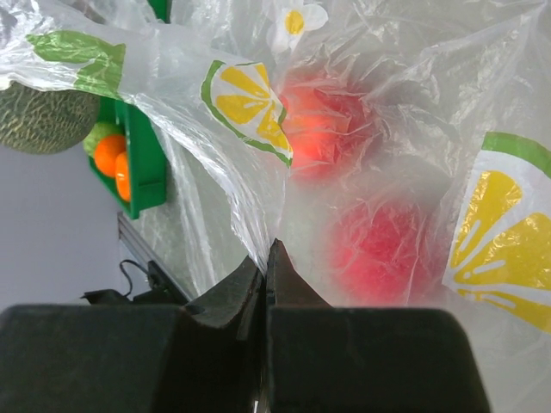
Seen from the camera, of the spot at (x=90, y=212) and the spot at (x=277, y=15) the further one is the spot at (x=90, y=212).
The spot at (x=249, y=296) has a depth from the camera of 0.087 m.
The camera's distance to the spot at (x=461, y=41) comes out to 0.208 m.
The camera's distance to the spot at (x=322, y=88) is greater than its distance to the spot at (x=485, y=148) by 0.083 m.
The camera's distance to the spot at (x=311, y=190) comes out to 0.314 m.
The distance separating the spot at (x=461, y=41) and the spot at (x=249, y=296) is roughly 0.212 m.
